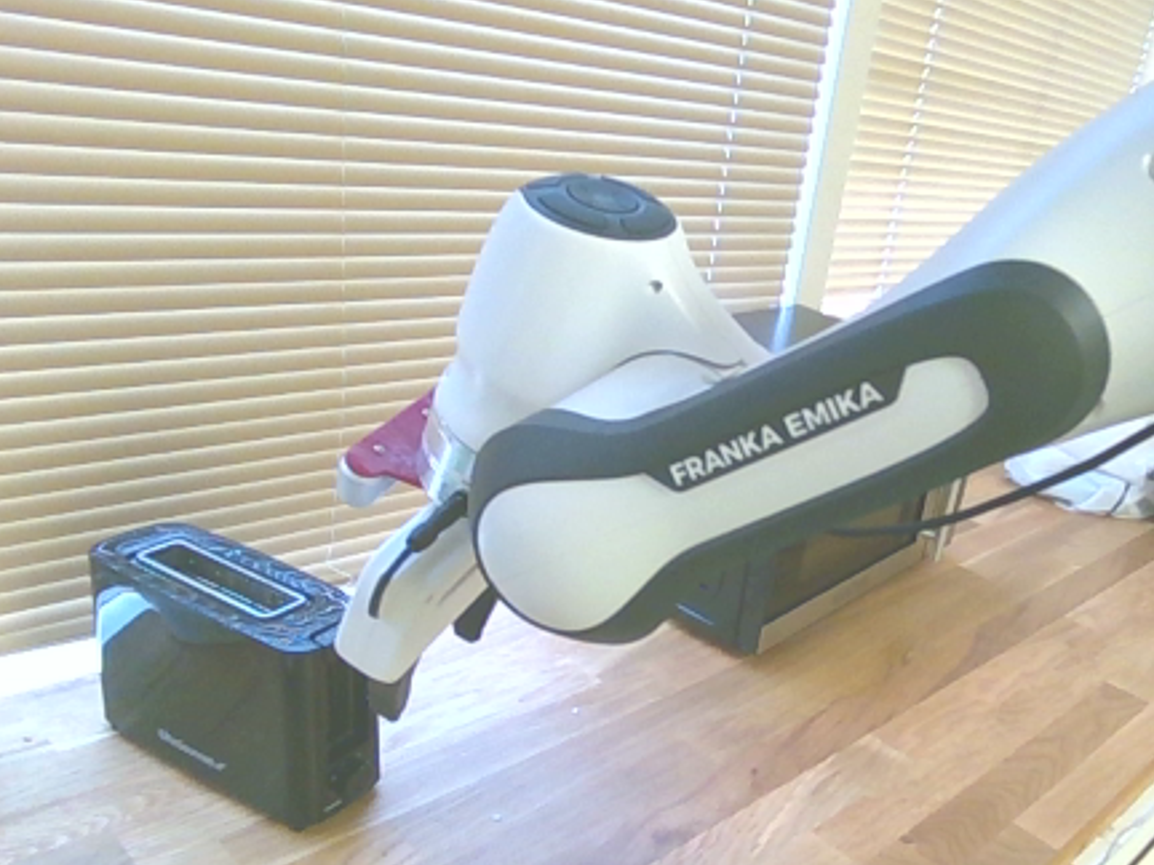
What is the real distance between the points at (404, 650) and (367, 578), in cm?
4.4
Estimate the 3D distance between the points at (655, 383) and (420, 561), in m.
0.16
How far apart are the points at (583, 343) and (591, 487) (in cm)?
10.7
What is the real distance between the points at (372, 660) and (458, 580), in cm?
6.1
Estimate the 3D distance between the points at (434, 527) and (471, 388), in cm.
7.0
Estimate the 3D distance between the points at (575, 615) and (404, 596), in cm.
13.9
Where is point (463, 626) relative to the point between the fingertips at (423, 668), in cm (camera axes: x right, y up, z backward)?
2.0, 2.6, -2.5
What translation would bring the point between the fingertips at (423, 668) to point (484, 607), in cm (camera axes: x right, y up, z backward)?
3.8, 3.9, -0.8
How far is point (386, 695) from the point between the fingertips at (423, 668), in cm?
5.8
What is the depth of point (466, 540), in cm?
54.3
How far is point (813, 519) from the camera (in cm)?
37.2
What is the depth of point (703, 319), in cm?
47.3
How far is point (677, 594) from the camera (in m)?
0.41
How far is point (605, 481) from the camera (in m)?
0.39
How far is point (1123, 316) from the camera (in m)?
0.33
